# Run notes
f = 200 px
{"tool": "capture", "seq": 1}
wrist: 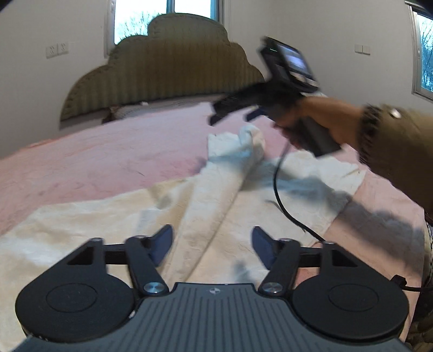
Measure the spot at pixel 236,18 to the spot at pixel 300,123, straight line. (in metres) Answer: 2.18 m
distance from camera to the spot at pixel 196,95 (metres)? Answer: 1.74 m
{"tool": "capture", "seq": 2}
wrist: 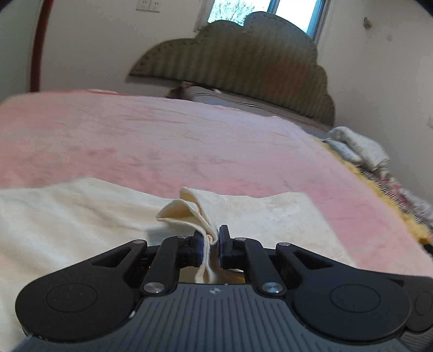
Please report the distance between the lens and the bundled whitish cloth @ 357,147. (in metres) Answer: 0.91 m
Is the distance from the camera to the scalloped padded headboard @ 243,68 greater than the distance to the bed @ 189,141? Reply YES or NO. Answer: YES
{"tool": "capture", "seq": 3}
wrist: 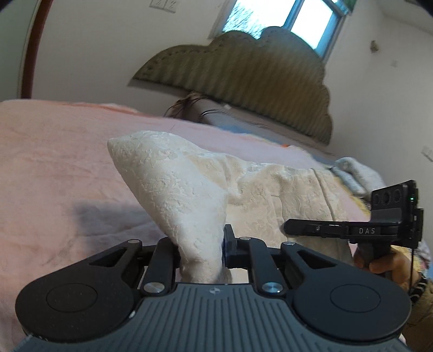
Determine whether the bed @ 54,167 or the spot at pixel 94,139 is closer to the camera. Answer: The bed @ 54,167
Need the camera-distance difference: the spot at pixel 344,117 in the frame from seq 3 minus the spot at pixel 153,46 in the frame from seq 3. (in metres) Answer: 0.96 m
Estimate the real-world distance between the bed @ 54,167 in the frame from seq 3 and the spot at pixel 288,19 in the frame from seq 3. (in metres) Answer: 1.90 m
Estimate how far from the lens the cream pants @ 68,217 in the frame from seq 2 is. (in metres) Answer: 0.17 m
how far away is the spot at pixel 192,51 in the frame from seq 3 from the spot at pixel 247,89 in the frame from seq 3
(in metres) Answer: 0.53 m
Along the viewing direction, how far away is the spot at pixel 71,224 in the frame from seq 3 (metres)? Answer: 0.19 m
